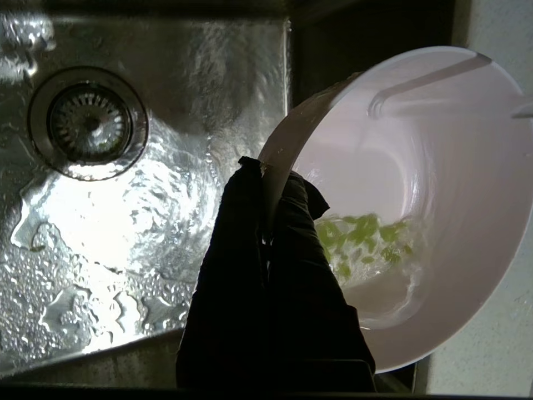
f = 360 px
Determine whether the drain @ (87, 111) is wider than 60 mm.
Yes
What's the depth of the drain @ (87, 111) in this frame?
Approx. 370 mm
